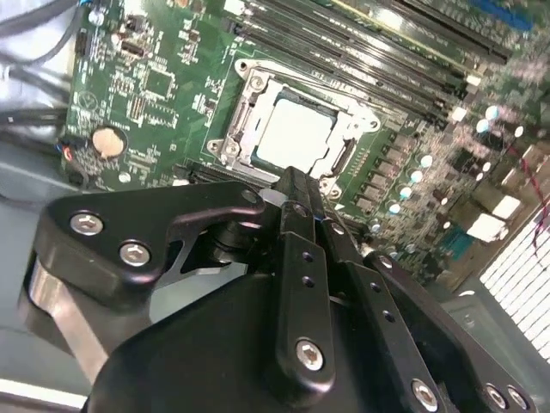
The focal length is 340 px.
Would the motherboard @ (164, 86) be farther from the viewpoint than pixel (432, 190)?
No.
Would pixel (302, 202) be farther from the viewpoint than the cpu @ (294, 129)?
No.
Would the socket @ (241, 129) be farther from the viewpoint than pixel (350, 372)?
Yes.
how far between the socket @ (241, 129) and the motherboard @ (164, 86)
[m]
0.056
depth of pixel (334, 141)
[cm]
23.0
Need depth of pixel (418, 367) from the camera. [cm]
7.1
